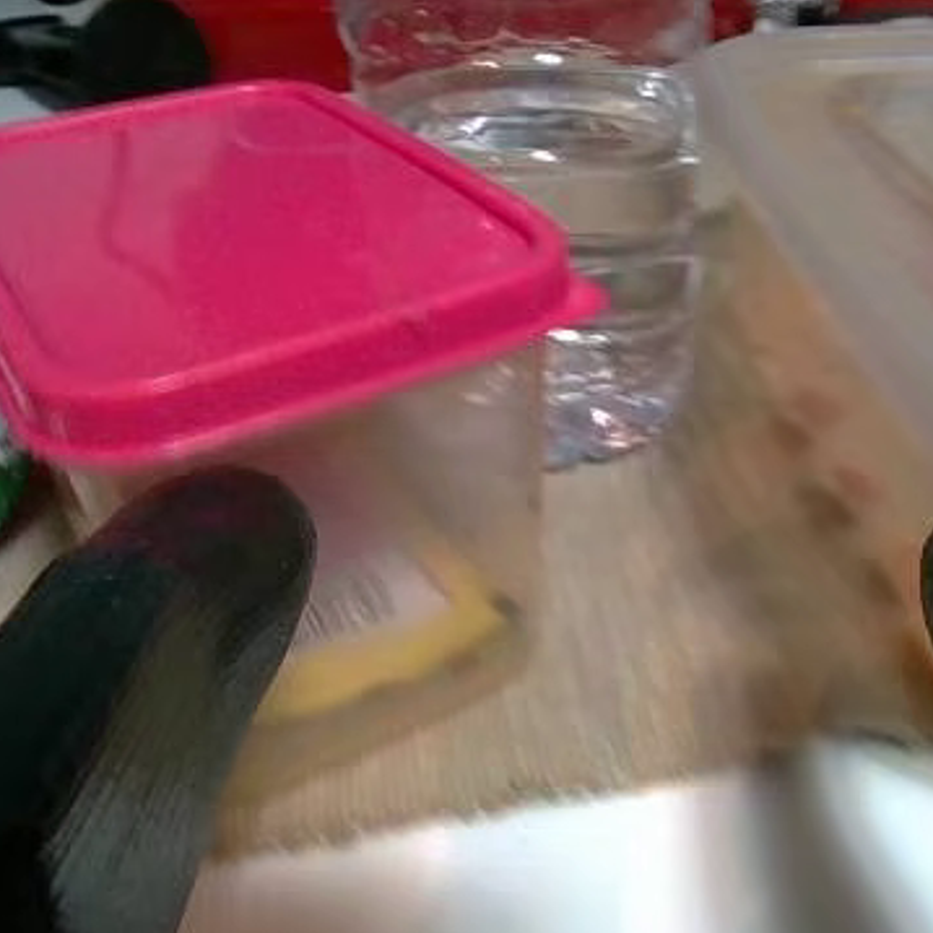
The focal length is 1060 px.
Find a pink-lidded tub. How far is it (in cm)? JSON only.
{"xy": [242, 276], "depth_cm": 12.1}
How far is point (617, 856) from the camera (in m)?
0.142
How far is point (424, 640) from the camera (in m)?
0.155
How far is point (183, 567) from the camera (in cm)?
7.8
